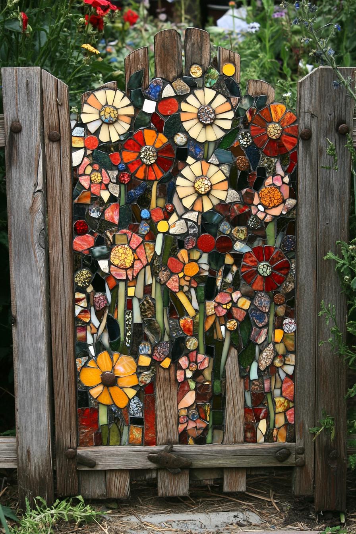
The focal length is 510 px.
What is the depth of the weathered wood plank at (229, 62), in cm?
177.8
